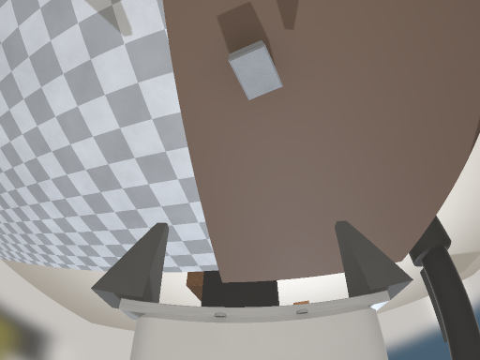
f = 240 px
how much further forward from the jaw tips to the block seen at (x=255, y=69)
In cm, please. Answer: 6.2cm
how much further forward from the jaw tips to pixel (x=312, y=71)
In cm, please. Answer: 8.7cm
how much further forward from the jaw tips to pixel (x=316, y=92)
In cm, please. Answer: 8.7cm
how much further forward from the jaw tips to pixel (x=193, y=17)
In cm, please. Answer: 8.7cm
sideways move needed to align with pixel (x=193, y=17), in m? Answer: 0.039m to the left
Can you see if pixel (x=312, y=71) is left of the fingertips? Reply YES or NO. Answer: NO
